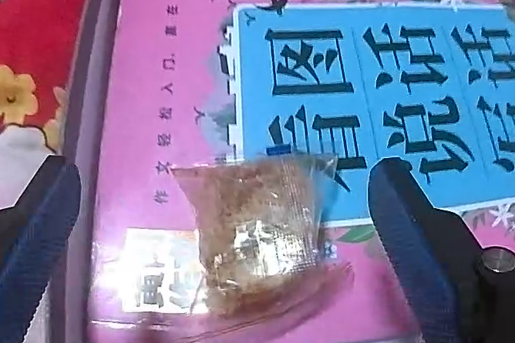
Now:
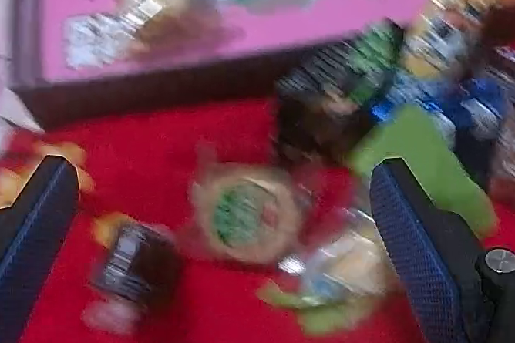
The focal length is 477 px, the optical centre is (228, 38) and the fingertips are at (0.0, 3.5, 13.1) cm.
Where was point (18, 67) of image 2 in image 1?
[61, 330]
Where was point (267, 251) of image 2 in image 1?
out of view
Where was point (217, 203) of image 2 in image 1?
out of view
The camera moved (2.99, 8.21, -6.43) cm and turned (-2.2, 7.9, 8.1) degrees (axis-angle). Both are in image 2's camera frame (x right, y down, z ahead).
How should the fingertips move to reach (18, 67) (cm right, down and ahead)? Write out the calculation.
In image 1: (61, 330)
Lens distortion: too large to triangulate
Depth by eye: about 18.4 cm
Right of the camera: about -8.7 cm
Down from the camera: about 1.2 cm
From the fingertips = (right, down, depth) - fingertips = (-8.7, 1.2, 18.4) - (0.0, 3.5, 13.1) = (-8.7, -2.3, 5.3) cm
Between the fingers? no
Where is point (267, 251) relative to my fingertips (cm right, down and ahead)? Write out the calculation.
In image 1: out of view, so can't triangulate
Depth by eye: about 16.2 cm
Right of the camera: about 1.4 cm
Down from the camera: about 7.8 cm
From the fingertips = (right, down, depth) - fingertips = (1.4, 7.8, 16.2) - (0.0, 3.5, 13.1) = (1.4, 4.3, 3.1) cm
Between the fingers? no
